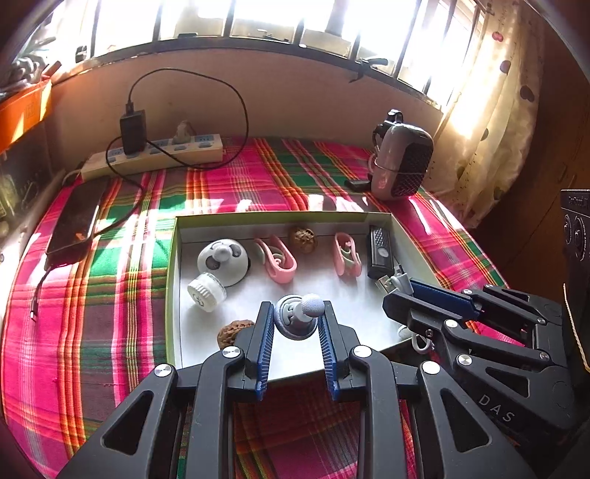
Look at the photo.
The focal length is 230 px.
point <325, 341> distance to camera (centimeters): 9.0
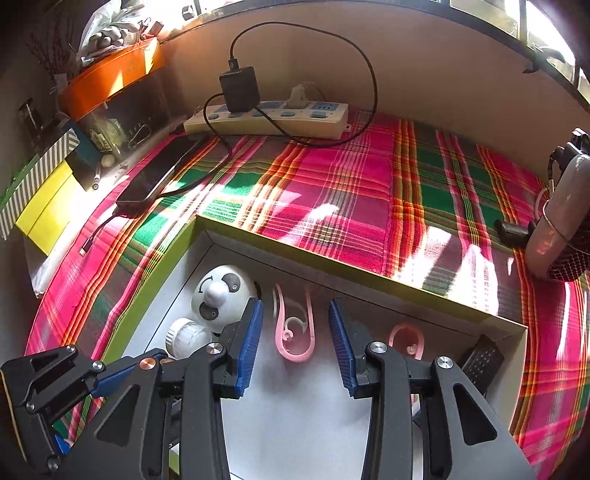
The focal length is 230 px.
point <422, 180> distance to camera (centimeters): 20.5
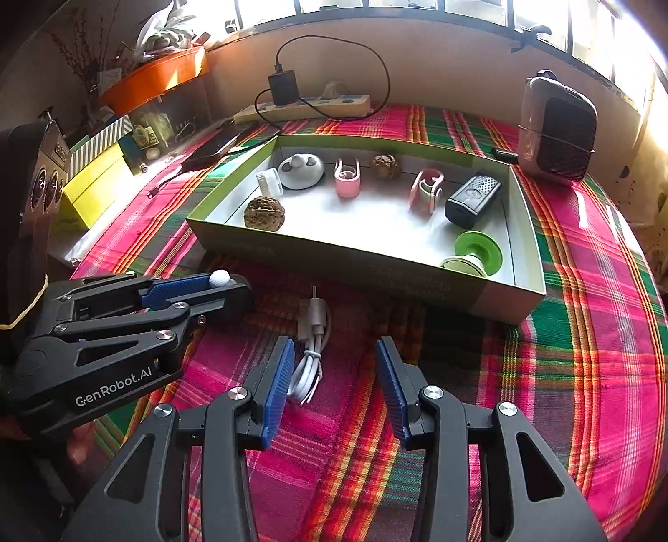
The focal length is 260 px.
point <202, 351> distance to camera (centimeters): 14.2
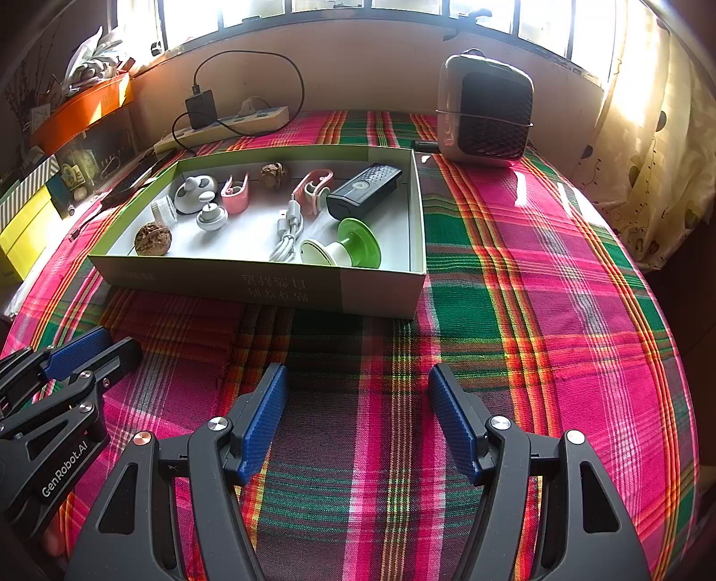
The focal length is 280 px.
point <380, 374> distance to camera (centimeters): 12.5
